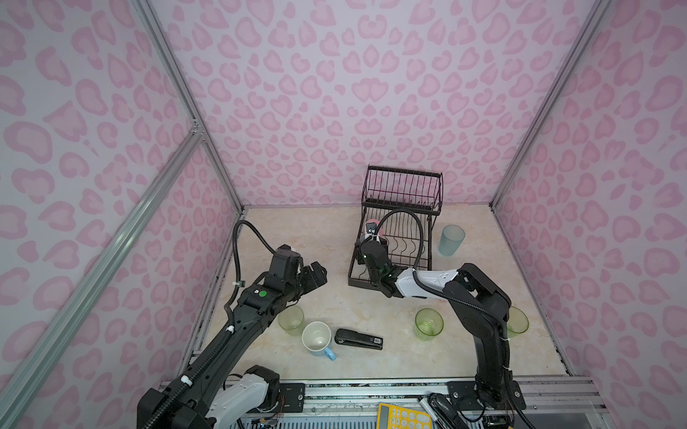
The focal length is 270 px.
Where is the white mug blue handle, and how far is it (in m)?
(316, 336), 0.849 m
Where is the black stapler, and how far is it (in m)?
(349, 337), 0.807 m
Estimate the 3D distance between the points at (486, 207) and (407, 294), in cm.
76.1
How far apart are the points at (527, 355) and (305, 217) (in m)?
0.95
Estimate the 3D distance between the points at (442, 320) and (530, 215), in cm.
58.6
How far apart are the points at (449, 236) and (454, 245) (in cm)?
5.9
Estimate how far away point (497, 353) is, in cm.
57.2
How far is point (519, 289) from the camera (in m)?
0.97
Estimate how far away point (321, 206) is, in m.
1.24
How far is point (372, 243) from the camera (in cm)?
75.6
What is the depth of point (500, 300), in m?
0.54
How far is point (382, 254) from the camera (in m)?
0.72
